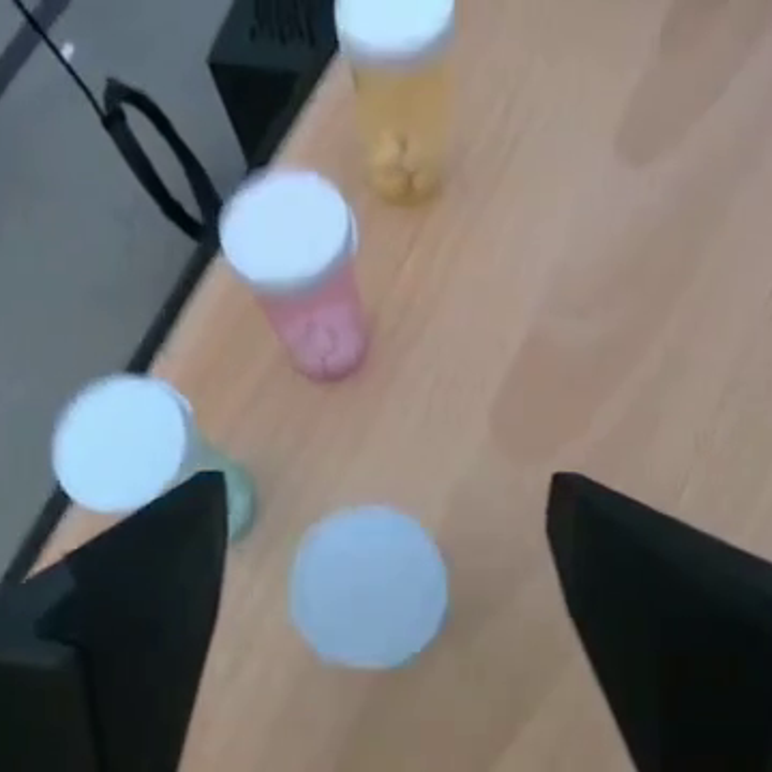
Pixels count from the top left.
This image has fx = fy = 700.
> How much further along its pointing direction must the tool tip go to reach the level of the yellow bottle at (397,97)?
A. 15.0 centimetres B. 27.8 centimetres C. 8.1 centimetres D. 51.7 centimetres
C
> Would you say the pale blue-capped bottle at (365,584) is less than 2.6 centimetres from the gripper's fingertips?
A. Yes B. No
A
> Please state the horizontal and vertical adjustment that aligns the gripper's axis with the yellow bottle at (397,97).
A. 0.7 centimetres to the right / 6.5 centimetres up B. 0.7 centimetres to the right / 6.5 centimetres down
A
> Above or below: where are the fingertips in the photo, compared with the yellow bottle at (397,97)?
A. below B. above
A
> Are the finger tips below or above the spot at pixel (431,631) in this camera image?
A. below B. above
B
